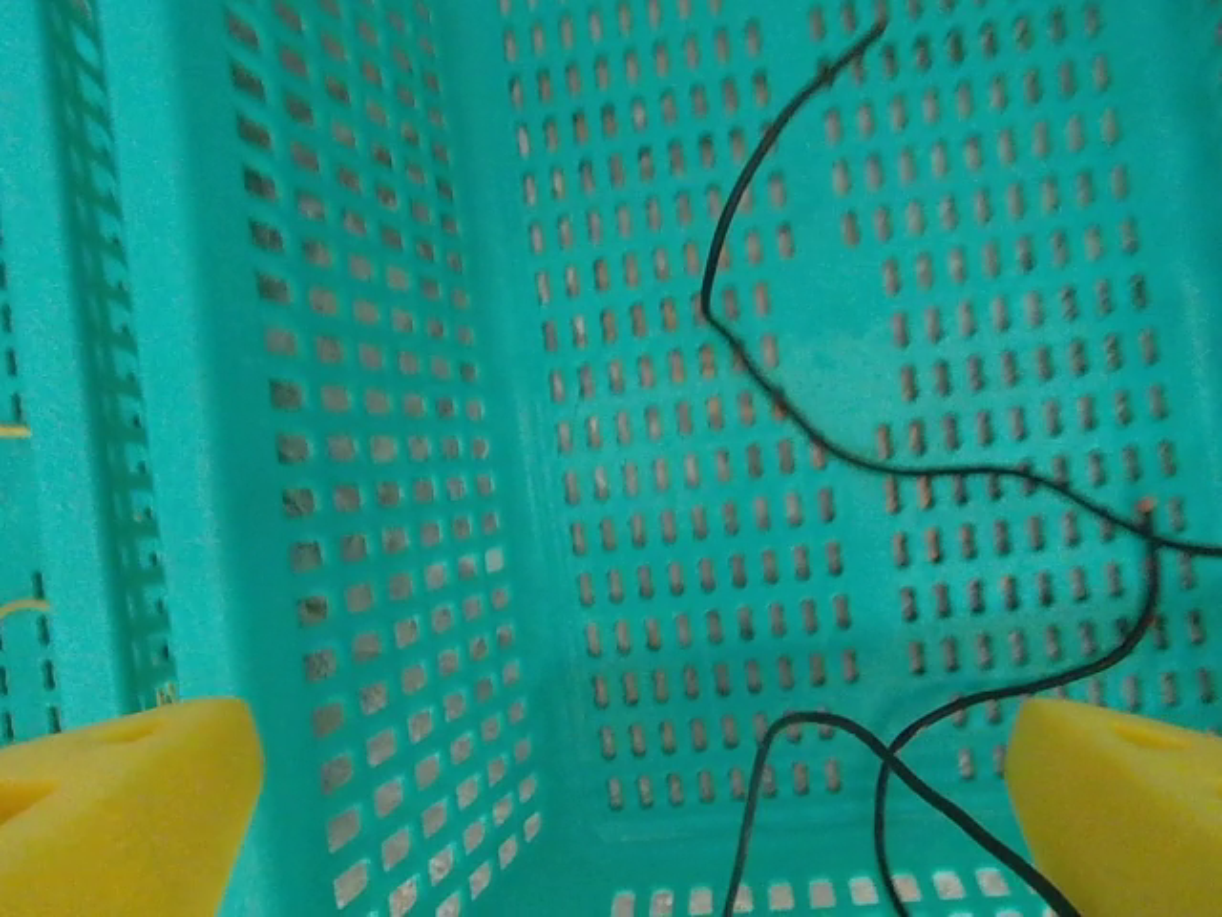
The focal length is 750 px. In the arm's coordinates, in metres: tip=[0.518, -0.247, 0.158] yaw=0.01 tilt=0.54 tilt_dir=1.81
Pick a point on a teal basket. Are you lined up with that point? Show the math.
Teal basket: at (401, 459)
Where the gripper would land: (689, 613)
Offset right in the picture ≈ -0.064 m
Offset up in the picture ≈ 0.041 m
Picture right, in the arm's axes = (cos(yaw), sin(yaw)) = (cos(0.01), sin(0.01)) = (1.000, 0.010)
Picture up, in the arm's axes = (-sin(yaw), cos(yaw)) = (-0.010, 1.000)
Move = offset right × picture right + offset up × picture up = -0.064 × (1.000, 0.010) + 0.041 × (-0.010, 1.000) = (-0.064, 0.040) m
Target = tip + move = (0.518, -0.247) + (-0.064, 0.040) = (0.454, -0.207) m
Distance to move = √((-0.064)² + 0.040²) = 0.075 m
Lined up (within 0.02 m)? 0.075 ≥ 0.02, so no
